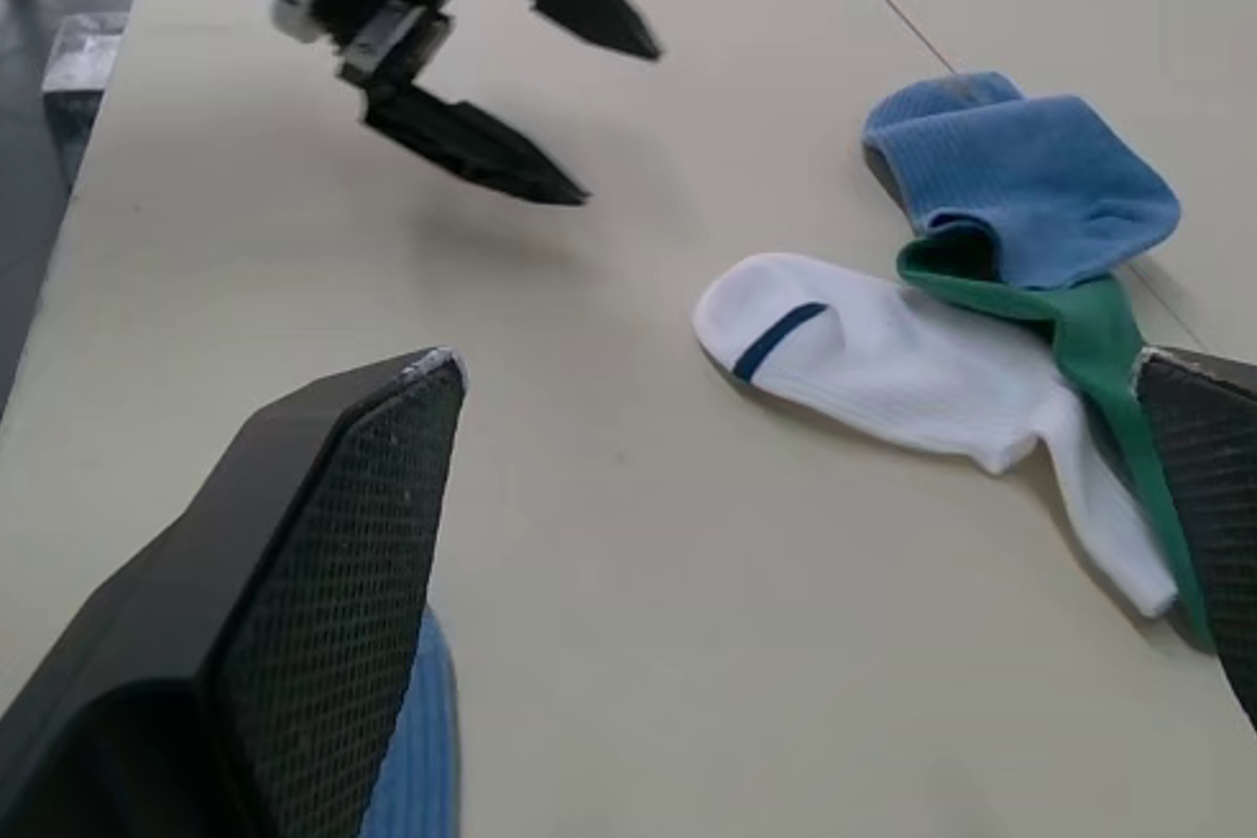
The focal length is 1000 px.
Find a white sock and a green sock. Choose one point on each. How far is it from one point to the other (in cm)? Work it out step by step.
White sock: pixel (918, 371), depth ≈ 32.4 cm
Green sock: pixel (1089, 320), depth ≈ 32.6 cm
Offset across the image ≈ 5.9 cm
Depth offset = 32.6 - 32.4 = 0.2 cm
Distance = √(offset across the image² + depth offset²) = √(5.9² + 0.2²) = 5.9 cm
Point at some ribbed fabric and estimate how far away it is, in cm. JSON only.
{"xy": [1033, 172], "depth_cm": 39.7}
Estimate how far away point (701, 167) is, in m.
0.414
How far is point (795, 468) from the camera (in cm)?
29.8
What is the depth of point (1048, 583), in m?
0.277
